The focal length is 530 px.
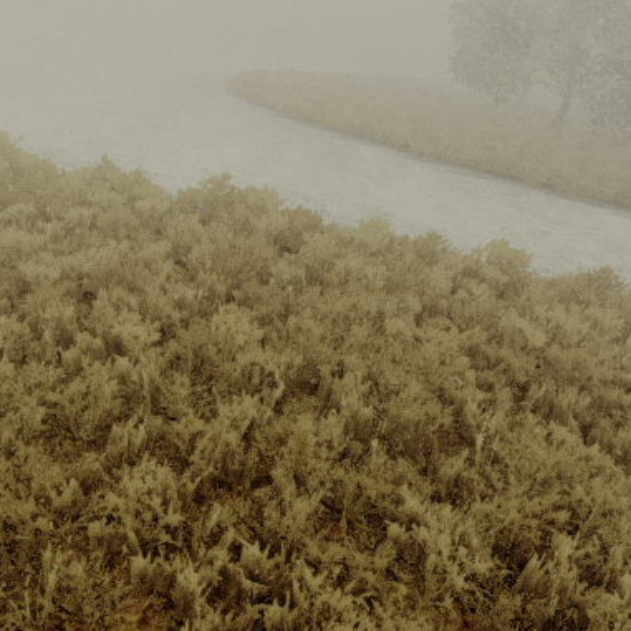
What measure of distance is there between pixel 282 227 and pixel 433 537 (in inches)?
190

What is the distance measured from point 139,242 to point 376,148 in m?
11.8

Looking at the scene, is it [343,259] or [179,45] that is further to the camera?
[179,45]

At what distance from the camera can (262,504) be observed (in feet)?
12.4

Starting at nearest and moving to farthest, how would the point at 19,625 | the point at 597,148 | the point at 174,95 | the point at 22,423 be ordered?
the point at 19,625
the point at 22,423
the point at 174,95
the point at 597,148

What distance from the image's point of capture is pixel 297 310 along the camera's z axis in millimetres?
6375

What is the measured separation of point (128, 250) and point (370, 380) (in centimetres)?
298

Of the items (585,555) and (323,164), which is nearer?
(585,555)

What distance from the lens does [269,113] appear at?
19.1m

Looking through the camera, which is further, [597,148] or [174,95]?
[597,148]

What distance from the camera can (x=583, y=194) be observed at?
15.4m

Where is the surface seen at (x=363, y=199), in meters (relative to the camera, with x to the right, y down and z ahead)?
(1.01, -2.65, 11.86)

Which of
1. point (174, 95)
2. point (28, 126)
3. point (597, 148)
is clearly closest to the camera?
point (28, 126)

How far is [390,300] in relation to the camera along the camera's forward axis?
20.8 feet

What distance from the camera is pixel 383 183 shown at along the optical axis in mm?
13449

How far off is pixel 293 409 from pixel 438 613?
188cm

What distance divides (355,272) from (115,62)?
26.6m

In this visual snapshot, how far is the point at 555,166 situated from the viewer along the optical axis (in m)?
16.8

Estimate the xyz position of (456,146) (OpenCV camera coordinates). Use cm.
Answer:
(438, -550, 1720)

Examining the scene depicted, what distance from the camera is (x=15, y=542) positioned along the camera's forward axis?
301 cm

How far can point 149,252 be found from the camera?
20.1 ft

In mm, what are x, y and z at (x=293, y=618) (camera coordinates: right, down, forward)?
(-147, 1617, 3089)

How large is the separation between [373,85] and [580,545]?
3128cm
